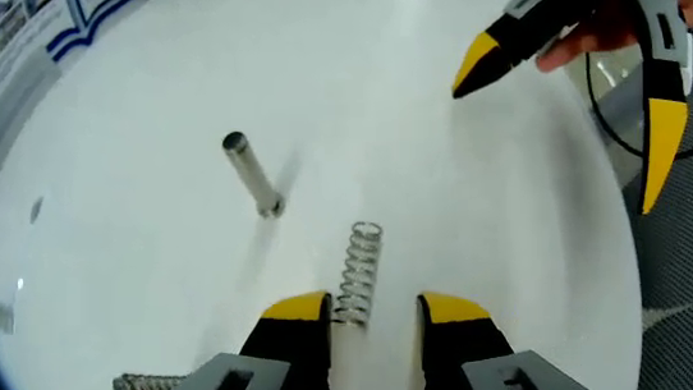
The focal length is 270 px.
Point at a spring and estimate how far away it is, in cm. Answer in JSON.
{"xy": [359, 274], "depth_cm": 12.8}
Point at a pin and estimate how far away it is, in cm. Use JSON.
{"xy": [252, 175], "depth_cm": 11.7}
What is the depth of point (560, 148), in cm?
18.1
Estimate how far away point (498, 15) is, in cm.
34.8
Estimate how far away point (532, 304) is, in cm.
11.4
